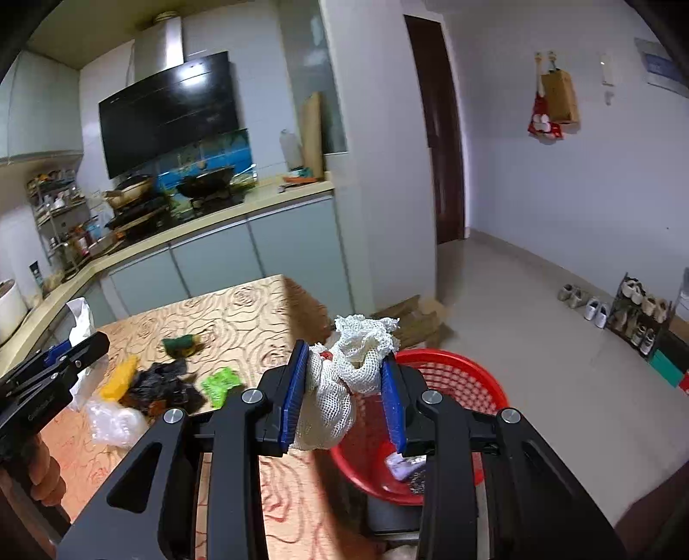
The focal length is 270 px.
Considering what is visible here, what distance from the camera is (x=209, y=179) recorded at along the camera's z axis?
3.385 ft

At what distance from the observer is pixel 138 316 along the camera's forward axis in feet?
1.773

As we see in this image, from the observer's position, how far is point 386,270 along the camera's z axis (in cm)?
104.2

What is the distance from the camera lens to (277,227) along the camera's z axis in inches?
42.66

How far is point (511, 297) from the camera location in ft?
4.592

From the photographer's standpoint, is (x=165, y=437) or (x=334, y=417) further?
(x=334, y=417)

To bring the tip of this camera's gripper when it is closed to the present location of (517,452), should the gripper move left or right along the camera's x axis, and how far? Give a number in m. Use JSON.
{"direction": "right", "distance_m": 0.044}

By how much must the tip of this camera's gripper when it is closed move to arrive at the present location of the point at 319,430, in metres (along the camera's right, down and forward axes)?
(-0.010, 0.024, -0.033)

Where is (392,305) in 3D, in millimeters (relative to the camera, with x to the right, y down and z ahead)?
(217, 98, 1136)

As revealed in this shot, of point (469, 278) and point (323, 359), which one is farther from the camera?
point (469, 278)

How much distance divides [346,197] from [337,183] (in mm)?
88

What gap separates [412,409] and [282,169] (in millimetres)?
1641

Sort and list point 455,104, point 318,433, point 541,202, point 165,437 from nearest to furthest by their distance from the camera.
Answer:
1. point 165,437
2. point 318,433
3. point 541,202
4. point 455,104

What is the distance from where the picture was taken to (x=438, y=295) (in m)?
1.563

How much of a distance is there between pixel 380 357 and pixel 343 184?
95.1 centimetres

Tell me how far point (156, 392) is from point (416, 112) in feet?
3.482

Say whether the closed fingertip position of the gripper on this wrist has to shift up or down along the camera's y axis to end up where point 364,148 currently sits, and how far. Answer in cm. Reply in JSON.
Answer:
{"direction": "up", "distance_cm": 48.3}

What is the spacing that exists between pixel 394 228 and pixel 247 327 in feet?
2.297

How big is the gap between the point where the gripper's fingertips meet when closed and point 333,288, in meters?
1.186

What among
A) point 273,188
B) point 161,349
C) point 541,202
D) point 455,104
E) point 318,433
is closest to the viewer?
point 318,433

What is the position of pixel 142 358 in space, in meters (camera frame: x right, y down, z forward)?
(-0.390, 0.146, 0.393)

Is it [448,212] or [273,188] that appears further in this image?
[448,212]

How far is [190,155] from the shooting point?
4.081 feet

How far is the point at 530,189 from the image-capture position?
1.454 m

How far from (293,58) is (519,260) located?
2.070 m

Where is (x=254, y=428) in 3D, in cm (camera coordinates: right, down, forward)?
(-2.5, 4.1, 6.4)

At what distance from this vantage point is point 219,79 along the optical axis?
3.342 feet
